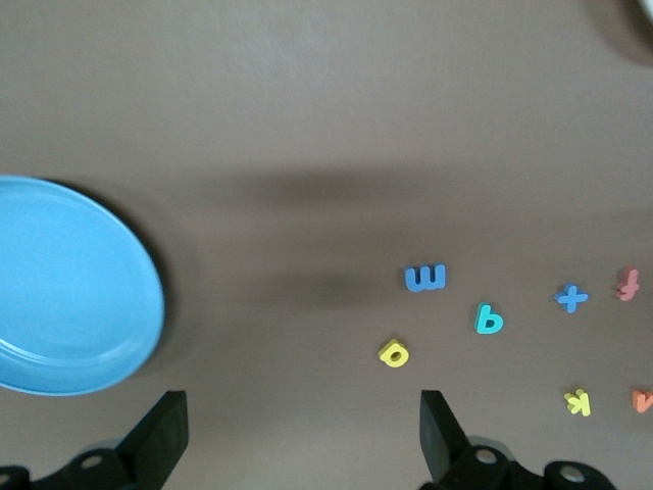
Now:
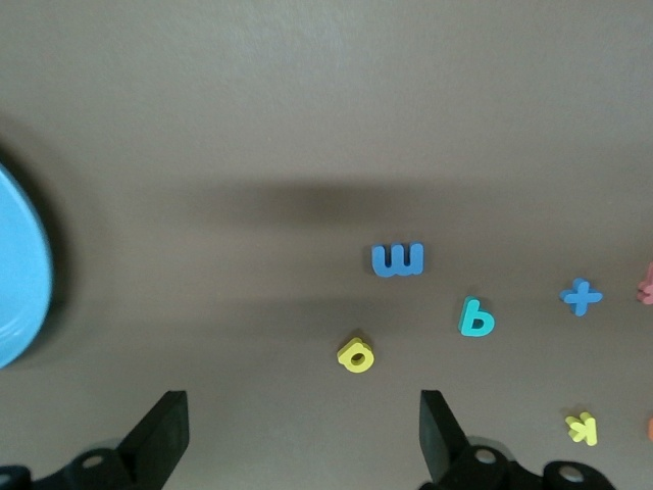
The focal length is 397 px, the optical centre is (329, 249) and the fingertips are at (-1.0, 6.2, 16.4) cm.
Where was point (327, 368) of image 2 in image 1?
[371, 364]
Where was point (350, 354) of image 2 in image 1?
[389, 353]
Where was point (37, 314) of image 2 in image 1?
[152, 331]
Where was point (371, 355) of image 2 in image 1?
[406, 353]
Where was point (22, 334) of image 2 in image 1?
[140, 349]
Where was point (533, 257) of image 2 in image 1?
[531, 269]
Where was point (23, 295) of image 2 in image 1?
[139, 318]
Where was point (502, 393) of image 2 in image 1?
[511, 378]
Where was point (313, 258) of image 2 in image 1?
[359, 280]
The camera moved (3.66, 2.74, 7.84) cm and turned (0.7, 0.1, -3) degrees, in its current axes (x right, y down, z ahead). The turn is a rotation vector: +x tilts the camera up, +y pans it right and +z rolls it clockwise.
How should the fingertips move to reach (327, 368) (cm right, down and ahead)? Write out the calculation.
Match in image 1: (371, 364)
Lens distortion: small
With the camera's turn undone = (371, 364) rotated by (-0.7, -0.1, 3) degrees = (364, 371)
Disparity in x = 364 - 327 = 37 px
Pixels from centre = 364 - 329 = 35 px
Depth = (focal length * move right - pixels from centre * move ahead) / disparity = (397 * 3.66 - 35 * 7.84) / 37 = (1453.02 - 274.4) / 37 = 1178.62 / 37 = 31.9 cm
Right of the camera = (x - centre x) * depth / focal length = (327 - 329) * 31.9 / 397 = -0.2 cm
Down from the camera = (y - centre y) * depth / focal length = (368 - 249) * 31.9 / 397 = 9.6 cm
Offset = (right, down, depth) - fingertips = (-0.2, 9.6, 31.9) - (-1.0, 6.2, 16.4) = (0.8, 3.4, 15.5) cm
Between the fingers? no
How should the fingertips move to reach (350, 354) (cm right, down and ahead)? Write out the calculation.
Match in image 1: (389, 353)
Lens distortion: small
With the camera's turn undone = (389, 353) rotated by (-0.7, -0.1, 3) degrees = (383, 361)
Disparity in x = 383 - 350 = 33 px
Pixels from centre = 383 - 329 = 54 px
Depth = (focal length * move right - pixels from centre * move ahead) / disparity = (397 * 3.66 - 54 * 7.84) / 33 = (1453.02 - 423.36) / 33 = 1029.66 / 33 = 31.2 cm
Right of the camera = (x - centre x) * depth / focal length = (350 - 329) * 31.2 / 397 = 1.7 cm
Down from the camera = (y - centre y) * depth / focal length = (354 - 249) * 31.2 / 397 = 8.3 cm
Offset = (right, down, depth) - fingertips = (1.7, 8.3, 31.2) - (-1.0, 6.2, 16.4) = (2.7, 2.1, 14.8) cm
Between the fingers? no
